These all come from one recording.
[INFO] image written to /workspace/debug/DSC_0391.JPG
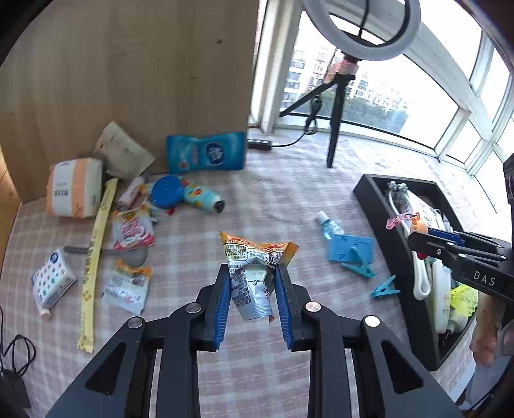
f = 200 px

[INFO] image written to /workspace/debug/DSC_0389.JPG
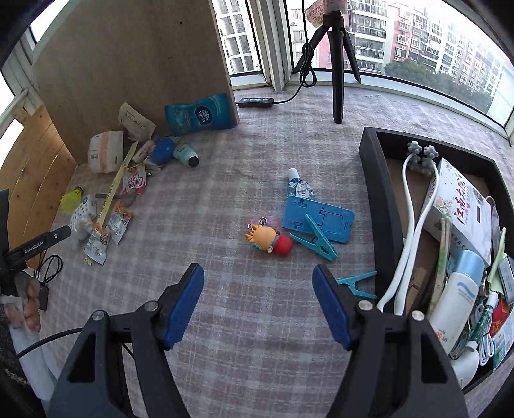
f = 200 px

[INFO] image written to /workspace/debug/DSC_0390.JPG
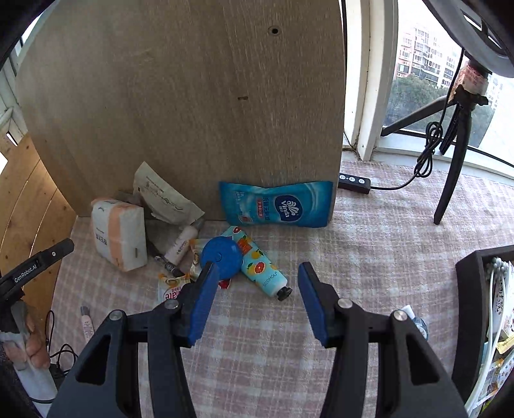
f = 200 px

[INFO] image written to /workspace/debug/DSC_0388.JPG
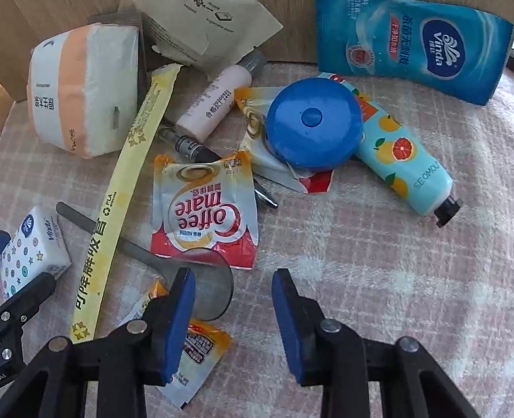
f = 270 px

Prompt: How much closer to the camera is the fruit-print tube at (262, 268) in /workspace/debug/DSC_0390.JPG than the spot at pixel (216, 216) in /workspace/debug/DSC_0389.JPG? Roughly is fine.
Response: 0.04 m.

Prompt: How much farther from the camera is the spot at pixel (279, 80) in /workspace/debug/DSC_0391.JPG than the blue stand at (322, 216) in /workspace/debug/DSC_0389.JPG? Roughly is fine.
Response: 0.10 m.

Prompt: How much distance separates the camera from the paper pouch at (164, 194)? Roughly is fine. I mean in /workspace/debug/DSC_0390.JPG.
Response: About 0.21 m.

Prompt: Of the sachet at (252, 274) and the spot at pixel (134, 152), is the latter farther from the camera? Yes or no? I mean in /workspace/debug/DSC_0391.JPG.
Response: Yes.

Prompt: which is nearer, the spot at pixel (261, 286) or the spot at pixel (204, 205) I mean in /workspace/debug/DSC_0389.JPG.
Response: The spot at pixel (261, 286).

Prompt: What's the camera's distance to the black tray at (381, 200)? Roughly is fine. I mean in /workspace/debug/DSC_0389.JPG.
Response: About 0.18 m.

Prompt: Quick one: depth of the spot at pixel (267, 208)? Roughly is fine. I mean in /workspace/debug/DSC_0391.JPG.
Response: About 0.29 m.

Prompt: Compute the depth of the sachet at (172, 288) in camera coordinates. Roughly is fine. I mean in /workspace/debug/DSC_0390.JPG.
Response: About 0.21 m.

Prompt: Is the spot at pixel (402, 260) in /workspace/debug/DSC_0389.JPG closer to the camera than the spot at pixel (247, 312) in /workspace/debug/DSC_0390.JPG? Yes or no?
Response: Yes.

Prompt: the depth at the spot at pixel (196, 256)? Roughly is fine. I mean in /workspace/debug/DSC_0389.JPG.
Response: About 0.23 m.

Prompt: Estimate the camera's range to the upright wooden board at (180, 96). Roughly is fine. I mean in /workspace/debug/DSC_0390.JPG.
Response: About 0.14 m.

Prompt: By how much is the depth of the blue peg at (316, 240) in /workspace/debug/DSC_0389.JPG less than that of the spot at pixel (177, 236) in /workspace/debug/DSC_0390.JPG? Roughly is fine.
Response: 0.06 m.

